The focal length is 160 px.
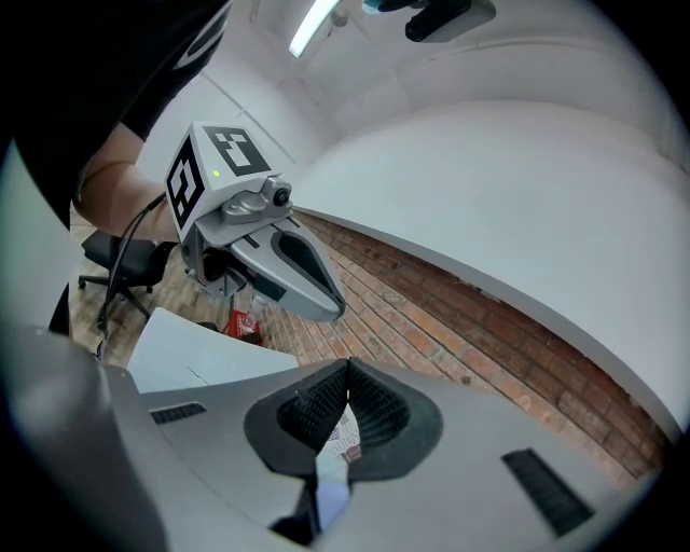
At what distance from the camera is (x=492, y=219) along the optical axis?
40.5 centimetres

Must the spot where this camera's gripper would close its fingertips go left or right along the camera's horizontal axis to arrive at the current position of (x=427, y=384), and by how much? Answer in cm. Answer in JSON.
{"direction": "right", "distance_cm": 4.8}

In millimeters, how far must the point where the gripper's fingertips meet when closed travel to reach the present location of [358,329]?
602

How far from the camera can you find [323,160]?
89.99 inches

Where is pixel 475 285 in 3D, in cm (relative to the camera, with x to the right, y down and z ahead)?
(40.9, 2.6, 44.7)

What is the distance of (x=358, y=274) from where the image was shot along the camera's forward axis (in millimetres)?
847

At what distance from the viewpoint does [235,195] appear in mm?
102

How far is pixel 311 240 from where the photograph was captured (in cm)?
17.1

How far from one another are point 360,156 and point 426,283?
4.678 ft

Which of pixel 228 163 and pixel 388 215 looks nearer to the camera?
pixel 228 163

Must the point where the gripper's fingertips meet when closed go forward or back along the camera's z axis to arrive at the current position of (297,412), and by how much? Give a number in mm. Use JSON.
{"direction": "back", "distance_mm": 41}

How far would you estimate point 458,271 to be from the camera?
47.0 cm

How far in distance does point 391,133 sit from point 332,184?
858mm

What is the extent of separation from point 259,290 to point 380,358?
56.2 centimetres

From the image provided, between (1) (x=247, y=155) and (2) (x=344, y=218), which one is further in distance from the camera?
(2) (x=344, y=218)

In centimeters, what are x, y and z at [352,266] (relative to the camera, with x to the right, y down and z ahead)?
(2.0, -5.6, 90.5)

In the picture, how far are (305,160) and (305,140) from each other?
380 millimetres

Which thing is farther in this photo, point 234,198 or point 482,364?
point 482,364

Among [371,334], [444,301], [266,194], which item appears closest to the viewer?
[266,194]

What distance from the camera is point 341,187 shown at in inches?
47.98

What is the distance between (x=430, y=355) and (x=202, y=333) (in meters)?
0.800

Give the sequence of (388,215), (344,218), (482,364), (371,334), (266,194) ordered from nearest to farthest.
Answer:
(266,194)
(482,364)
(371,334)
(388,215)
(344,218)

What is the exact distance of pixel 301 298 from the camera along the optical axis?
0.117 metres

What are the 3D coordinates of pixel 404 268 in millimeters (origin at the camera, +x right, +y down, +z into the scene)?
(247, -35, 695)

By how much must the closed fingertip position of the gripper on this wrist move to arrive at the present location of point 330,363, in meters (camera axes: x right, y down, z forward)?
(-0.005, 0.005, -0.006)

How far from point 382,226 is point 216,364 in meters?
0.821

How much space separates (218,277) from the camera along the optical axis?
125mm
